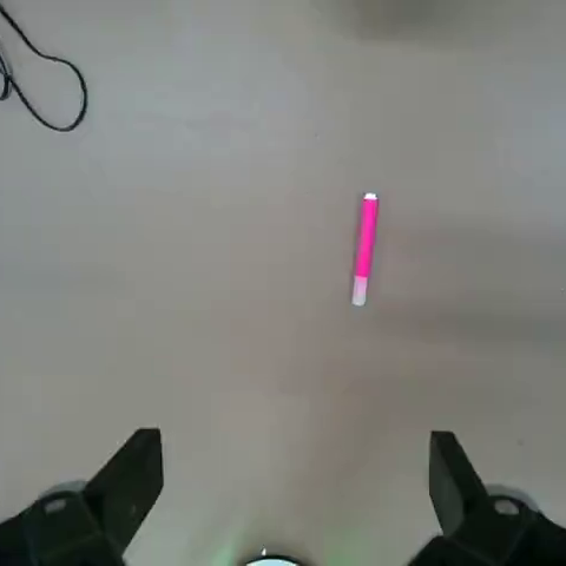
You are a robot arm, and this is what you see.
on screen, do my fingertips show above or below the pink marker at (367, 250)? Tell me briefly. In the image, the fingertips are below the pink marker at (367, 250).
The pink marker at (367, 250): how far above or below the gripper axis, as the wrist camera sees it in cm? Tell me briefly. A correction of 4.8 cm up.
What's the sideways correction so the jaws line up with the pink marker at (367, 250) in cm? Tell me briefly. Roughly 5.3 cm right for the pink marker at (367, 250).
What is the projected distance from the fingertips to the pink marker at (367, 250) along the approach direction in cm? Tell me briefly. About 39.0 cm along the axis.
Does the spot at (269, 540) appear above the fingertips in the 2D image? No.
